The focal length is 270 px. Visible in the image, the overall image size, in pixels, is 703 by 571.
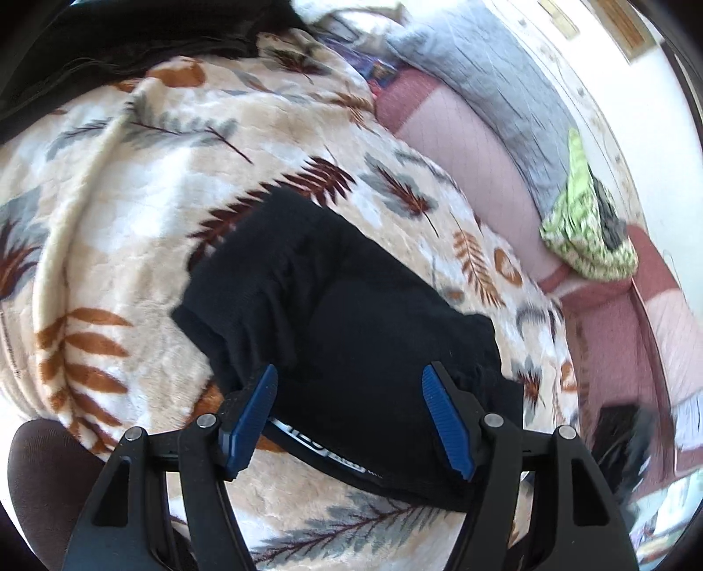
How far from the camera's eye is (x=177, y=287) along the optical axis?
13.7cm

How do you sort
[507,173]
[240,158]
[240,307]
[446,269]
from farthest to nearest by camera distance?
[507,173], [446,269], [240,158], [240,307]

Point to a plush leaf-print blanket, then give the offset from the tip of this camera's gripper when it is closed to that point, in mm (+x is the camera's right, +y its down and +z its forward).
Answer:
[131, 210], offset (-145, -91, -1)

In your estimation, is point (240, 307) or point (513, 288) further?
point (513, 288)

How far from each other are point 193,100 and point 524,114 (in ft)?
2.136

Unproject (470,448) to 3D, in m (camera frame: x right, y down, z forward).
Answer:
(0.034, 0.043, 0.061)

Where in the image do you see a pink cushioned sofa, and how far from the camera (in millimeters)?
[475,163], 545 millimeters

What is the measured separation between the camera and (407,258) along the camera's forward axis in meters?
0.300

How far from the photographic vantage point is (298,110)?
0.841 feet

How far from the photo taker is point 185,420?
0.115m

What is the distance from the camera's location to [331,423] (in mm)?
149

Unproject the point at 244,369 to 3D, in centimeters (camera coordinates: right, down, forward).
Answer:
(-5.3, 3.7, 12.3)

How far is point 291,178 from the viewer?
0.241m

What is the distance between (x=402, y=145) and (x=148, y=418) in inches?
22.99

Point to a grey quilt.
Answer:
(496, 74)

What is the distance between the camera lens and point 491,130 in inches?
19.75

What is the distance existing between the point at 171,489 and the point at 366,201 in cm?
32.4

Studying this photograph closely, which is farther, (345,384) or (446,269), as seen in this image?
(446,269)

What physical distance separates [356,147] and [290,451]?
384mm

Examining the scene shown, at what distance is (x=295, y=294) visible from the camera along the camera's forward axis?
0.527ft
